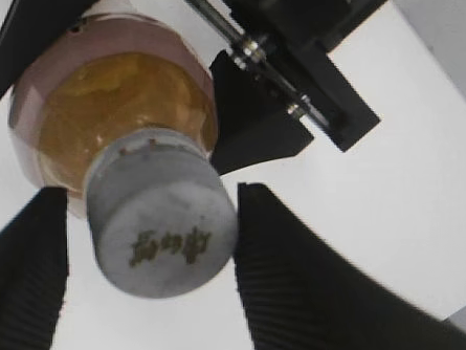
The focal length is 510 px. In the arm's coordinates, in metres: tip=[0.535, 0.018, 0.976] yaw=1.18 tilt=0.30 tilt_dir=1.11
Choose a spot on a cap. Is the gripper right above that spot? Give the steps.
Cap: at (155, 227)
Going straight down, the gripper lands at: (155, 227)
Gap right in the image ≈ -0.005 m
Gap up in the image ≈ 0.013 m
Image right, in the arm's axes = (cos(yaw), sin(yaw)) = (cos(1.18), sin(1.18)) = (0.381, 0.925)
Image up, in the arm's axes = (-sin(yaw), cos(yaw)) = (-0.925, 0.381)
Move = gap right * image right + gap up * image up = -0.005 * (0.381, 0.925) + 0.013 * (-0.925, 0.381) = (-0.014, 0.000) m
Goal = tip + move = (0.535, 0.018) + (-0.014, 0.000) = (0.521, 0.018) m
Distance to move = sqrt((-0.014)^2 + 0.000^2) = 0.014 m
Lined up (within 0.02 m)? 0.014 < 0.02, so yes
